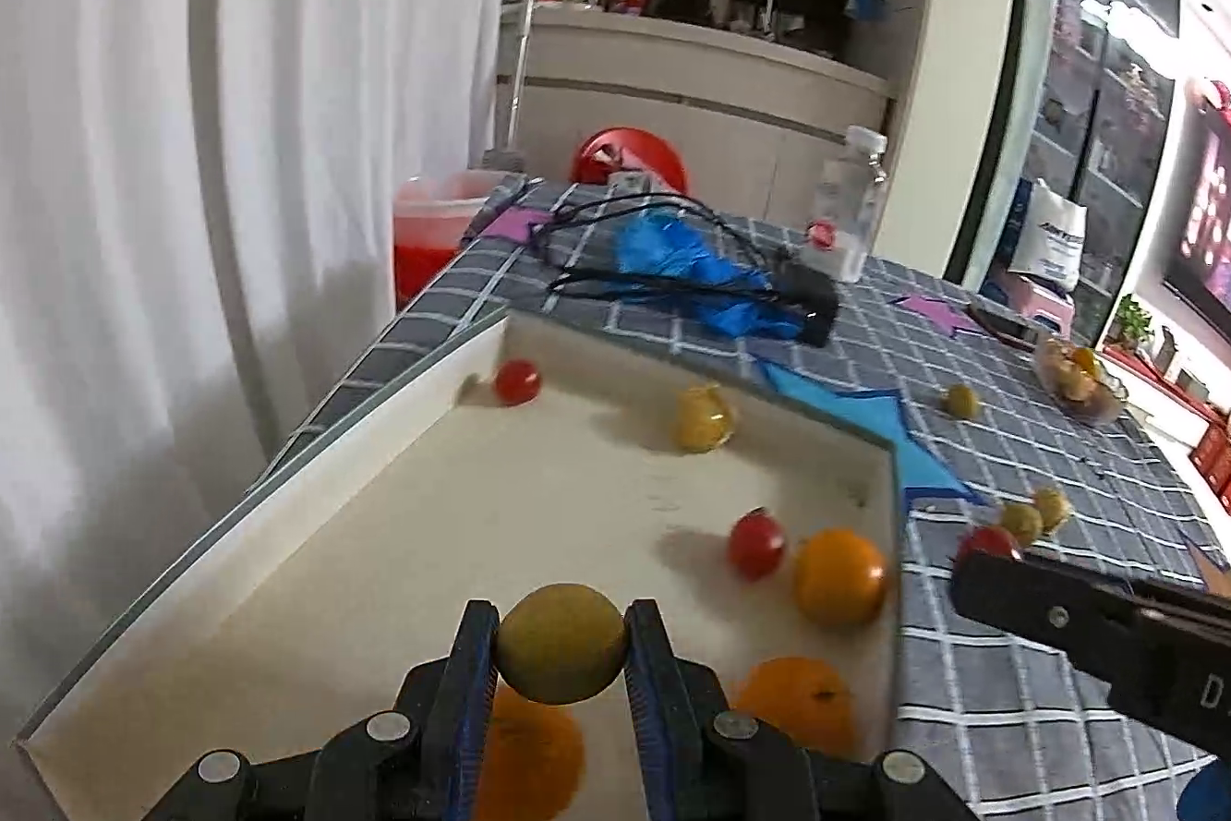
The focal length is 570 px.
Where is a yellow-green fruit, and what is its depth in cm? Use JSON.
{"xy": [561, 655], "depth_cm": 10.4}
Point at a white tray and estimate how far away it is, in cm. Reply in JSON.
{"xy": [352, 549], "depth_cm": 19.7}
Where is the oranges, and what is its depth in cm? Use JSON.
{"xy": [838, 578], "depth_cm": 17.9}
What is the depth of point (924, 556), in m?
0.229
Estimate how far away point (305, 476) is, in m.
0.186
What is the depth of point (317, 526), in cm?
20.0
